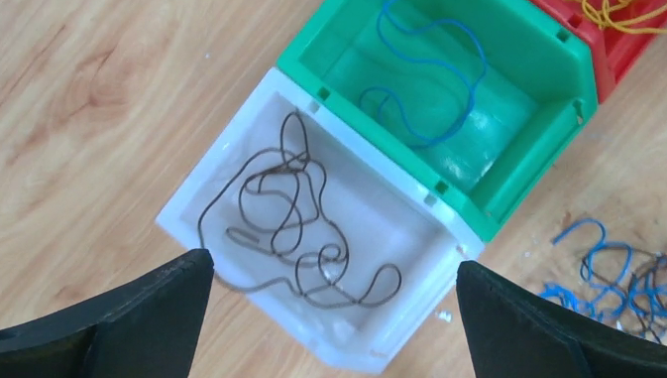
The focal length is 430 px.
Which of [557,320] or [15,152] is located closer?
[557,320]

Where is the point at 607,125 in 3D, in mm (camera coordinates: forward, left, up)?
(323, -207, 48)

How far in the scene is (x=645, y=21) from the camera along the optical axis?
0.918 feet

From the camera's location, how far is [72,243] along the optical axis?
34.8 centimetres

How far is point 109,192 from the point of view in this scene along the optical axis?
1.138 feet

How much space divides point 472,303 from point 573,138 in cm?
21.6

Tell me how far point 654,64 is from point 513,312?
32.2cm

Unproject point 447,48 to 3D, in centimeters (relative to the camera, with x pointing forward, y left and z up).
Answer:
(32.8, -8.6, 10.6)

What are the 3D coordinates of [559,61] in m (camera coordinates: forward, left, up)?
(0.261, -0.137, 0.077)

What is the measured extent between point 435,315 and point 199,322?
23.3 centimetres

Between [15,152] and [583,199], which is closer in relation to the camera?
[583,199]

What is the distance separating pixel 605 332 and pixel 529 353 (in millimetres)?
15

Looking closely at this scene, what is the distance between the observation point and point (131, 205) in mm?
345

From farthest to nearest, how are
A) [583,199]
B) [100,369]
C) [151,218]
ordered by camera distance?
[151,218], [583,199], [100,369]

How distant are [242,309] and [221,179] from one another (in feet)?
0.39

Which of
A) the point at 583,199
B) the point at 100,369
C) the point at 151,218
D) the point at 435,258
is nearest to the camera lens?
the point at 100,369

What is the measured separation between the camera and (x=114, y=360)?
8.4 centimetres

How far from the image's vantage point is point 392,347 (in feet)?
0.96

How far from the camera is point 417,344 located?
32.9 cm

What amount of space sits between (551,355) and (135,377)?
0.09m

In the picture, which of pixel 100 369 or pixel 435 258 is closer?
pixel 100 369

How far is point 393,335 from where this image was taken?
289 mm

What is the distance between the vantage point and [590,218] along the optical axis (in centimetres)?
32.2
